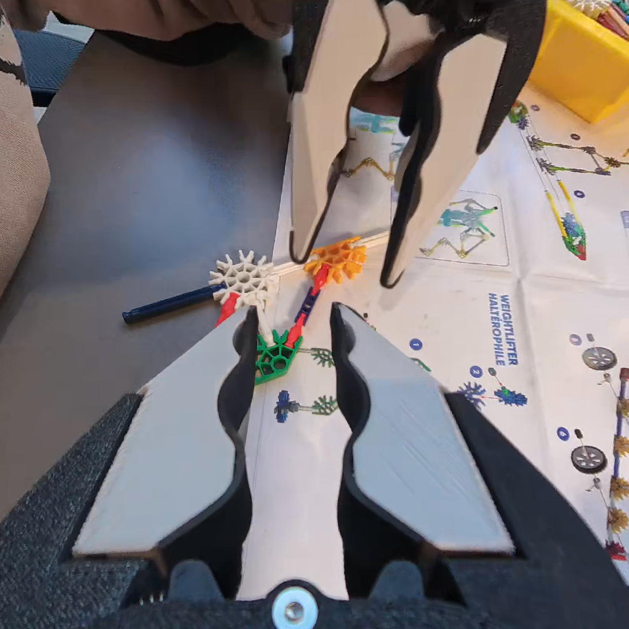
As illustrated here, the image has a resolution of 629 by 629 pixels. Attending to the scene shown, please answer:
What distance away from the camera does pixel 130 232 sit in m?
0.24

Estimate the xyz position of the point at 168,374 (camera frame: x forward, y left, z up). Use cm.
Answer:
(9.7, 3.6, -1.6)

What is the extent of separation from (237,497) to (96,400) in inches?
5.94

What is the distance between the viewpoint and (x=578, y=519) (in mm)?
66

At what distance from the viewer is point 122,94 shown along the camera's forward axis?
29.1 cm

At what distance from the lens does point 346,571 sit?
0.530ft

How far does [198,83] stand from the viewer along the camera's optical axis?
303mm

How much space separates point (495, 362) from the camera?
8.49 inches

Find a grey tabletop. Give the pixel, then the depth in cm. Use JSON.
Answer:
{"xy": [151, 191], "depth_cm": 25.2}

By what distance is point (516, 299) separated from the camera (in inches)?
9.30

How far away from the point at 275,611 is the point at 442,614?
0.070 ft

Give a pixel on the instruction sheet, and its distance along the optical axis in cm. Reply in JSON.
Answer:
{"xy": [548, 337], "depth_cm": 22.6}

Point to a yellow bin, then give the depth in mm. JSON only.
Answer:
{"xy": [590, 77], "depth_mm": 290}

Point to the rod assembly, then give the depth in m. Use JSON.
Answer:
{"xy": [245, 279], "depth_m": 0.228}

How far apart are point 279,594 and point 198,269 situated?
0.20 meters

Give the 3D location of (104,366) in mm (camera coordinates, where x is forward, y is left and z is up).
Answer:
(196, 105, -27)

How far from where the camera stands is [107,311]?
0.691ft
